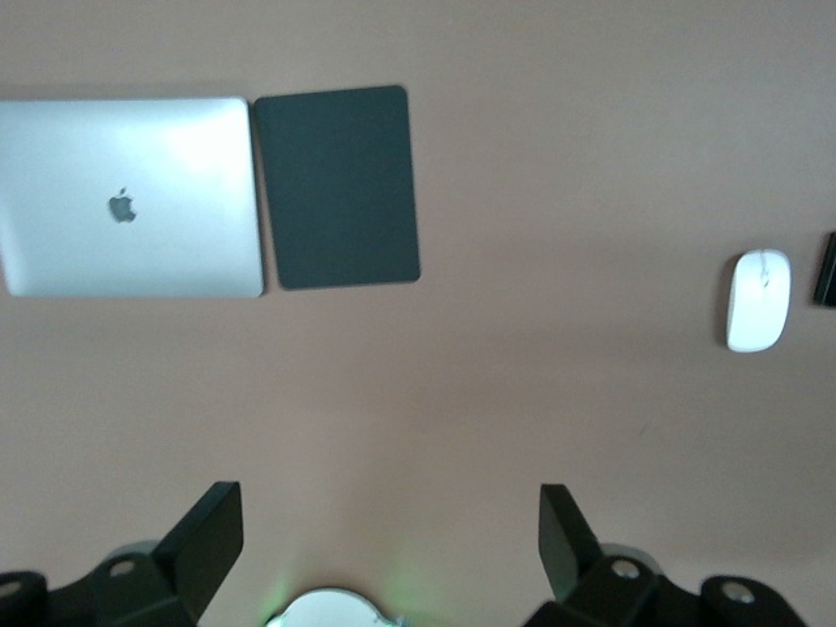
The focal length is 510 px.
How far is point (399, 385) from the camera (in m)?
0.606
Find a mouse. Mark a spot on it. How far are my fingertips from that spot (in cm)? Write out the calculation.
Where the fingertips would meet: pixel (390, 510), depth ≈ 16.4 cm
Mouse: pixel (758, 301), depth ≈ 54.3 cm
Ahead = object depth − fingertip depth = 54.3 − 16.4 = 37.9 cm
Right of the fingertips ≈ 37.4 cm
Down from the fingertips ≈ -8.2 cm
Total distance = √(ahead² + right² + down²) = √(37.9² + 37.4² + (-8.2)²) = 53.9 cm
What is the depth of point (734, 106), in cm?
51.4
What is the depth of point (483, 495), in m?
0.643
